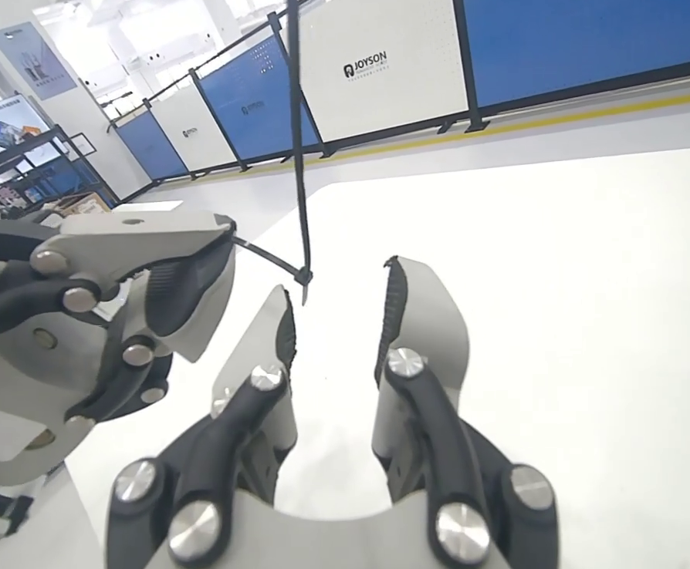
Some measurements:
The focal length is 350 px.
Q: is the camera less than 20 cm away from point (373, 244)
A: No.
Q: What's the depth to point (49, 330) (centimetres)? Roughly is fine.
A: ~12 cm.
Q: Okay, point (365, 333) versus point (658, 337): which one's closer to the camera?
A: Point (658, 337).
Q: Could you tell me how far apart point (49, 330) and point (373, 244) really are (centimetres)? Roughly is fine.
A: ~36 cm.
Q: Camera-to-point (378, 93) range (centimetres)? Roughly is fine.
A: ~213 cm.
